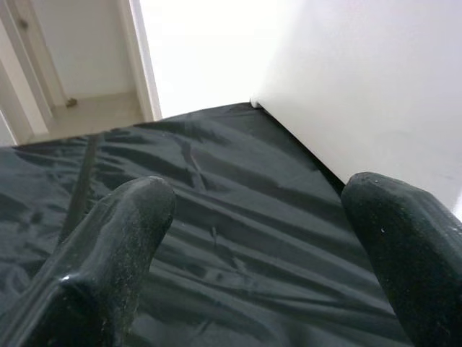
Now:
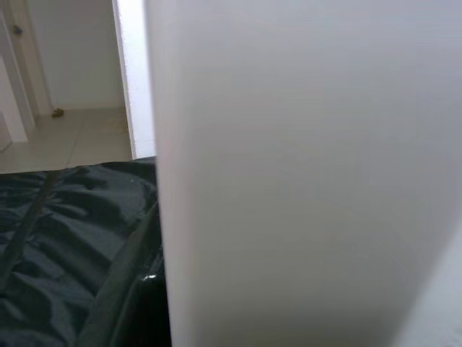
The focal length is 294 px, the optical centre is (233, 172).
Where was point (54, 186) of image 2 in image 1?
[98, 143]
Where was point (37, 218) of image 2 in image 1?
[93, 165]
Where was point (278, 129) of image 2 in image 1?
out of view
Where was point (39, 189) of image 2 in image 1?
[86, 147]
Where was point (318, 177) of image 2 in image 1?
out of view
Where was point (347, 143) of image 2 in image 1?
out of view
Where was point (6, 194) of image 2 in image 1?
[61, 152]
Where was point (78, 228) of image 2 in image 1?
[127, 168]
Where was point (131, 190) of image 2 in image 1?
[163, 140]
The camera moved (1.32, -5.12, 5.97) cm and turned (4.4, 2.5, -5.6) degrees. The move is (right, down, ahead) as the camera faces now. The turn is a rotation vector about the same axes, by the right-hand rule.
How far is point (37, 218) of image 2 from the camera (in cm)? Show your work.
Match in image 1: (93, 165)
Lens distortion: small
With the camera's turn undone = (93, 165) rotated by (-4.4, -2.5, 5.6) degrees = (77, 173)
Parallax in y = 173 - 218 = -45 px
Pixels from centre = 173 - 172 = 1 px
Depth = (focal length * move down - pixels from centre * move ahead) / parallax = (294 * (-5.12) - 1 * 5.97) / (-45) = (-1505.28 - 5.97) / (-45) = -1511.25 / (-45) = 33.6 cm
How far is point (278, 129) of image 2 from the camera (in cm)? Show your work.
Match in image 1: out of view, so can't triangulate
Estimated depth ~ 4.3 cm
